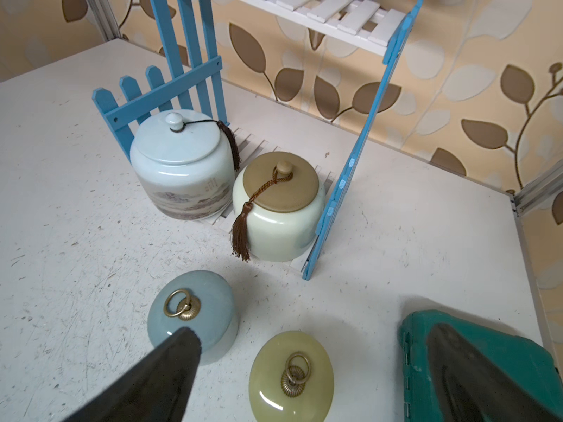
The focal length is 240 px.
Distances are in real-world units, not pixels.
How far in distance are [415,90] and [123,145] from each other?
0.537m

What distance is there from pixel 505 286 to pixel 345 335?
0.313m

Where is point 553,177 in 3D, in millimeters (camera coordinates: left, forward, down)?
(-592, 443, -67)

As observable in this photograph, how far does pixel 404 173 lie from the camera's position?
0.515m

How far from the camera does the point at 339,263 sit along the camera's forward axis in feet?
1.256

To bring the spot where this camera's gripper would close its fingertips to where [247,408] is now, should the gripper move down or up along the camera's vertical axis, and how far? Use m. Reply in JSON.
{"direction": "down", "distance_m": 0.162}

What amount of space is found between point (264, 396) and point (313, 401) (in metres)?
0.044

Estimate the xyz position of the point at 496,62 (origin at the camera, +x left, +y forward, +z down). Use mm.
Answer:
(-397, 386, -257)

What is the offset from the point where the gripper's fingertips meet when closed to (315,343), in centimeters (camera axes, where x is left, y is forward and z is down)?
(-2.4, 14.5, 7.6)

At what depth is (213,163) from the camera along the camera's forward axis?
32.1cm

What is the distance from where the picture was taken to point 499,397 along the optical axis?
0.056m

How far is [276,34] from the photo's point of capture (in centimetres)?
51.2

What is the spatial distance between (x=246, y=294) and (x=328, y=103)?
17.81 inches

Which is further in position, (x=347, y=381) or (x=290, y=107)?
(x=290, y=107)

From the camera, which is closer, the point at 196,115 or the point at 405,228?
the point at 196,115

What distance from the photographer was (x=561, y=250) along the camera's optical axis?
395 mm

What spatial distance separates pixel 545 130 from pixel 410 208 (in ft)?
1.023

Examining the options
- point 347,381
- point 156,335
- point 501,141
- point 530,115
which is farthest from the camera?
point 501,141

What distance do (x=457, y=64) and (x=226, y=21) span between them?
0.493 meters

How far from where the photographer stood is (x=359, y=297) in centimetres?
35.5

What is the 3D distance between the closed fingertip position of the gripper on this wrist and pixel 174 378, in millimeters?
50

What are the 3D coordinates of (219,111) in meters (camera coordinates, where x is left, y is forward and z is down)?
(0.120, 0.487, -0.186)

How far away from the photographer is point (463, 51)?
0.397 m

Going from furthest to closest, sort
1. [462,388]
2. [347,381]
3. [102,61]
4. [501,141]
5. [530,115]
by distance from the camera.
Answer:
[102,61], [501,141], [530,115], [347,381], [462,388]

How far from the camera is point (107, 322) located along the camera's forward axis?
32.5 cm

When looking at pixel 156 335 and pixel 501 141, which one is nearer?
pixel 156 335

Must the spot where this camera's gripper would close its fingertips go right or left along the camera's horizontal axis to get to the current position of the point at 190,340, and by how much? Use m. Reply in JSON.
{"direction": "left", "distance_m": 0.048}
